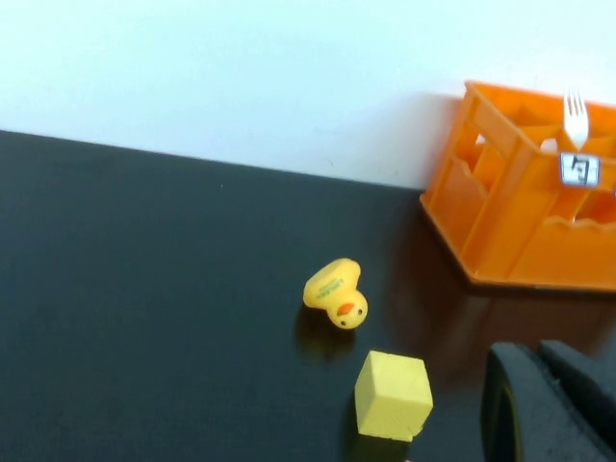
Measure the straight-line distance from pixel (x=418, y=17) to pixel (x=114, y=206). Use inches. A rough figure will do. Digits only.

13

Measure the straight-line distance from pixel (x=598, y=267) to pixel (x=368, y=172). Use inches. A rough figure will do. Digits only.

10

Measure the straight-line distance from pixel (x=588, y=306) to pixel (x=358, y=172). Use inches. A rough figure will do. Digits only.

11

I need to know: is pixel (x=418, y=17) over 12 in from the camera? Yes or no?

Yes.

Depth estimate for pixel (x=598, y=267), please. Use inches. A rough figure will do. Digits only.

21

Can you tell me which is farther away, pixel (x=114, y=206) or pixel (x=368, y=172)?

pixel (x=368, y=172)

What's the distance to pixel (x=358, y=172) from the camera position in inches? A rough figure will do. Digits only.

26

